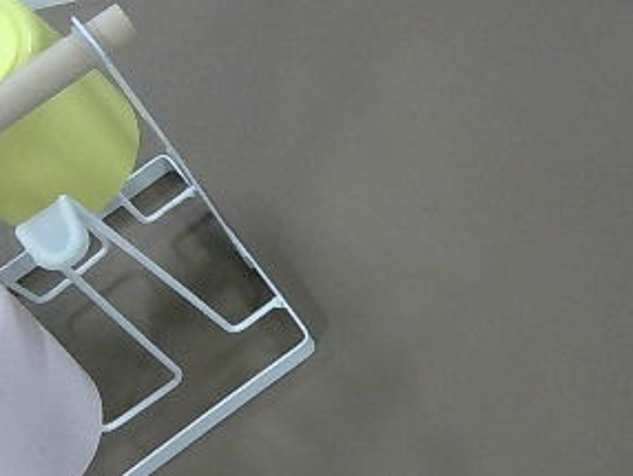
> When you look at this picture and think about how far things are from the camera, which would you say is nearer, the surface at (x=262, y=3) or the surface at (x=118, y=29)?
The surface at (x=118, y=29)
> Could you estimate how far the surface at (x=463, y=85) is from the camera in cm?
Approximately 52.5cm
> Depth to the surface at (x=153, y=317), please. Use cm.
Approximately 50.2cm
